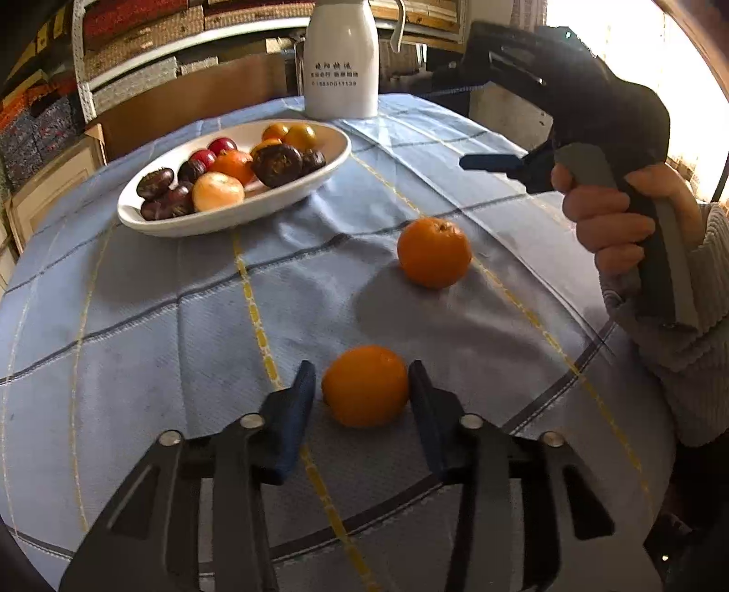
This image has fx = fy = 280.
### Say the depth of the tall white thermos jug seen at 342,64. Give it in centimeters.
Roughly 33.9 cm from the viewpoint.

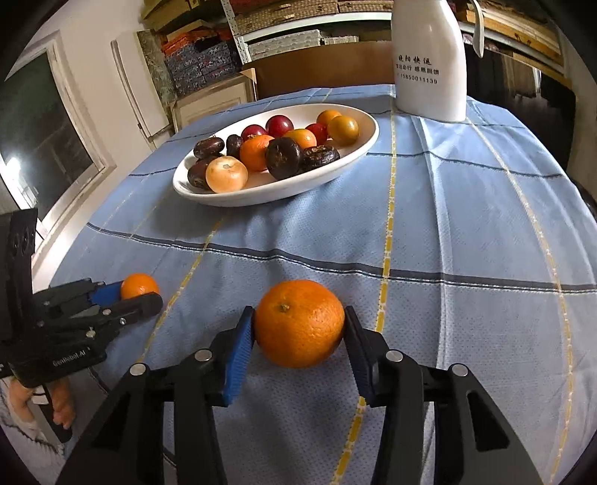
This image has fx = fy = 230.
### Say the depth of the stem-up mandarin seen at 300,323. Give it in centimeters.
Roughly 9.7 cm from the viewpoint.

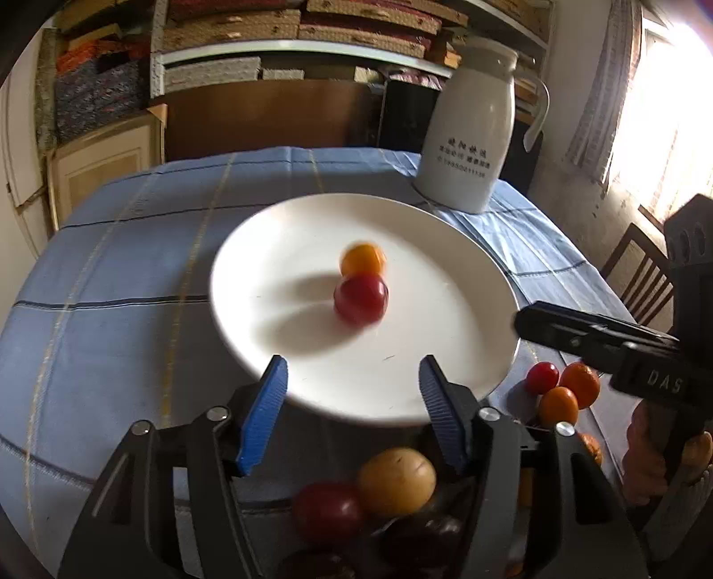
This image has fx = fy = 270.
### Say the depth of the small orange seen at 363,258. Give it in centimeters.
Roughly 21.3 cm from the viewpoint.

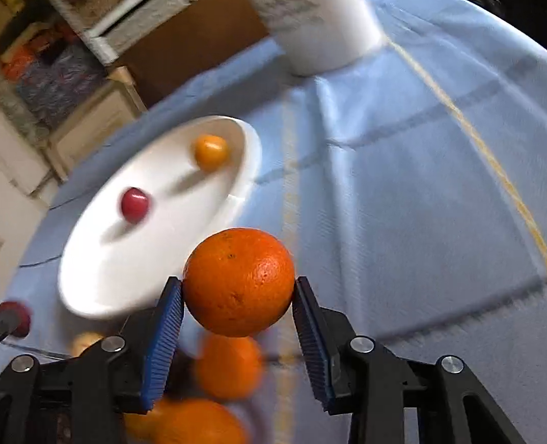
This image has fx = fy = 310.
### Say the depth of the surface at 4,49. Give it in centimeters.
Roughly 99.1 cm from the viewpoint.

